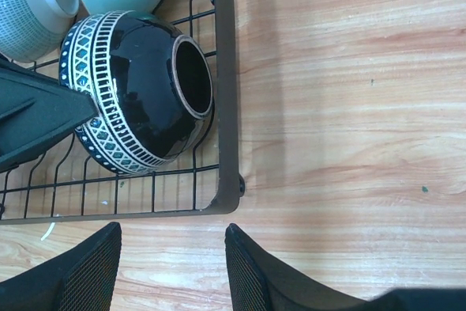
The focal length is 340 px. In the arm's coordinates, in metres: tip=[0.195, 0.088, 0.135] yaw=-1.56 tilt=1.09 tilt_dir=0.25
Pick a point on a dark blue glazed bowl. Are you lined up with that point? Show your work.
Dark blue glazed bowl: at (131, 61)
Going straight down, the gripper lands at: (246, 236)
Offset right in the picture ≈ -0.034 m
Offset up in the picture ≈ 0.095 m
Picture right, in the arm's axes = (cos(yaw), sin(yaw)) = (cos(-1.56), sin(-1.56)) = (0.011, -1.000)
Picture up, in the arm's axes = (-sin(yaw), cos(yaw)) = (1.000, 0.011)
Move = offset right × picture right + offset up × picture up = -0.034 × (0.011, -1.000) + 0.095 × (1.000, 0.011) = (0.095, 0.035) m
New position = tip + move = (0.195, 0.088) + (0.095, 0.035) = (0.290, 0.123) m
Distance to move = √(0.095² + 0.035²) = 0.101 m
Lined up (within 0.02 m)? 0.101 ≥ 0.02, so no
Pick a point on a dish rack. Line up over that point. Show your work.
Dish rack: at (59, 189)
Going straight down, the gripper lands at: (246, 236)
Offset right in the picture ≈ -0.192 m
Offset up in the picture ≈ 0.048 m
Picture right, in the arm's axes = (cos(yaw), sin(yaw)) = (cos(-1.56), sin(-1.56)) = (0.011, -1.000)
Picture up, in the arm's axes = (-sin(yaw), cos(yaw)) = (1.000, 0.011)
Move = offset right × picture right + offset up × picture up = -0.192 × (0.011, -1.000) + 0.048 × (1.000, 0.011) = (0.046, 0.193) m
New position = tip + move = (0.195, 0.088) + (0.046, 0.193) = (0.241, 0.281) m
Distance to move = √(0.046² + 0.193²) = 0.198 m
Lined up already (within 0.02 m)? 0.198 ≥ 0.02, so no
